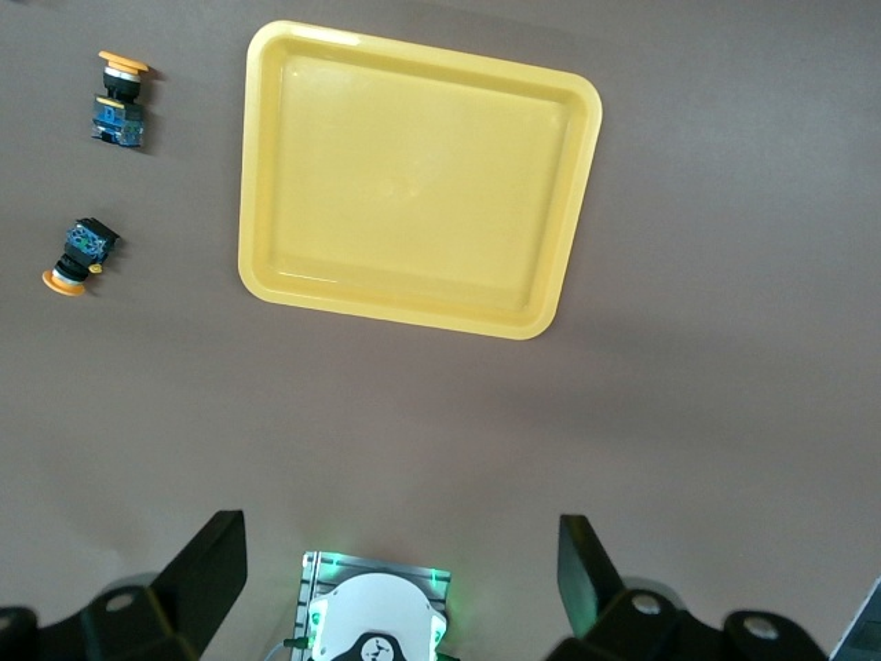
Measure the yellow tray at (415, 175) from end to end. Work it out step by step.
True size ≈ 32.9 cm
Edge pixels: (243, 155), (577, 214)
Size in the image = √((577 − 243)² + (214 − 155)²) = 339 px
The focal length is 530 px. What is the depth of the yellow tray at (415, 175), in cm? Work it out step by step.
Depth = focal length × true size / size in the image = 530 × 32.9 / 339 = 51.4 cm
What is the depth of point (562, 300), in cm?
58.7
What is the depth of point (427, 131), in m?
0.527
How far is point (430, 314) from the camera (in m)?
0.563
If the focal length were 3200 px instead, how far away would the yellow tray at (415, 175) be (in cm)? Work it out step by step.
Depth = focal length × true size / size in the image = 3200 × 32.9 / 339 = 310.6 cm
